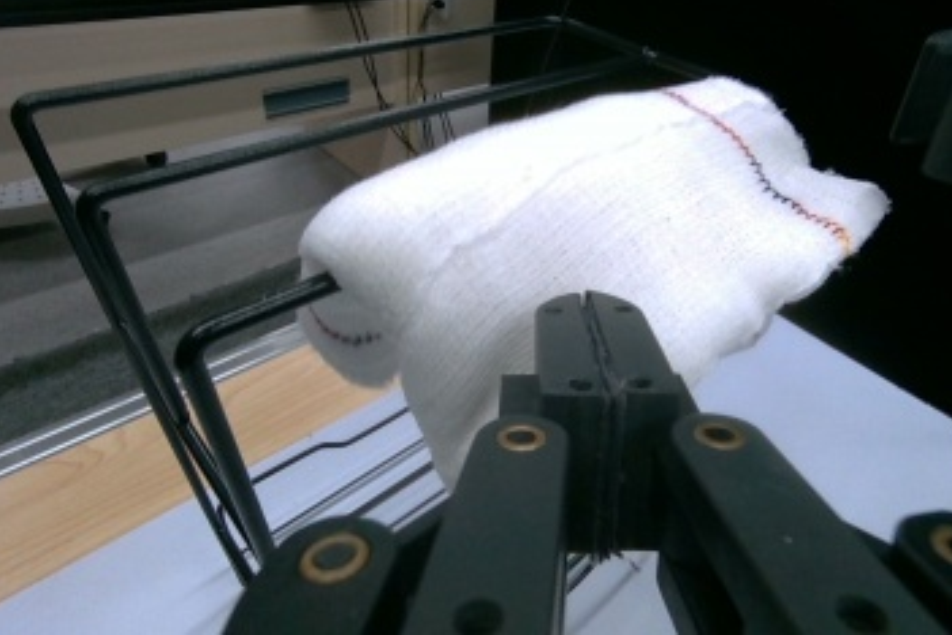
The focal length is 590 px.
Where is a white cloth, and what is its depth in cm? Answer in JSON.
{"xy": [598, 188], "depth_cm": 13.9}
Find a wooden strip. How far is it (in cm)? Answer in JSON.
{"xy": [66, 527], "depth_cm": 34.1}
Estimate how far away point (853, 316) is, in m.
1.224
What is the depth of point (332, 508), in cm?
35.2
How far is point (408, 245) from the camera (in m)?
0.121
